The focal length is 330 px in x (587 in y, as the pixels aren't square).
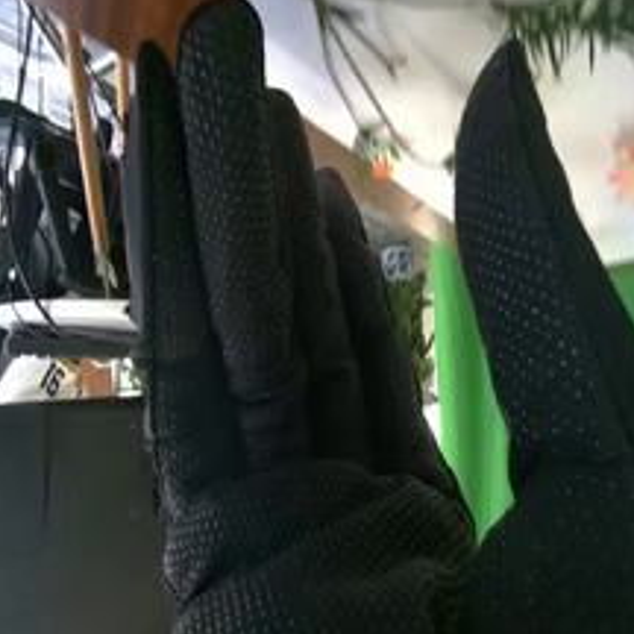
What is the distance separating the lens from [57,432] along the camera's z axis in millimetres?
626

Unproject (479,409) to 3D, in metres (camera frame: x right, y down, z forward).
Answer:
(0.610, 0.194, 1.233)

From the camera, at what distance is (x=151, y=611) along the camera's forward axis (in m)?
0.662

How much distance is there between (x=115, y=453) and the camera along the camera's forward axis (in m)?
0.664

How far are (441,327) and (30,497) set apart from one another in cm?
121.1

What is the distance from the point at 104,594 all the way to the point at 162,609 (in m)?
0.107

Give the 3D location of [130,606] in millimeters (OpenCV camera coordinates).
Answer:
(-361, 315, 645)

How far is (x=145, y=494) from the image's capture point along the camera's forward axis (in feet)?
2.232

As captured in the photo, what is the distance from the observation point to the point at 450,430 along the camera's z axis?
1.266m

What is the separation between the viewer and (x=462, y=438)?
1245 mm

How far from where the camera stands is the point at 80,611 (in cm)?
60.6

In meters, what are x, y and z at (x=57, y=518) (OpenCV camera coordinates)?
(-0.474, 0.206, 0.608)

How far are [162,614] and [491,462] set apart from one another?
1.087 m

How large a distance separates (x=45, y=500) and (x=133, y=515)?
0.144 meters

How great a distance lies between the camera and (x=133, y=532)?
0.662 metres

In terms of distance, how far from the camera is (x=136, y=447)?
683 millimetres
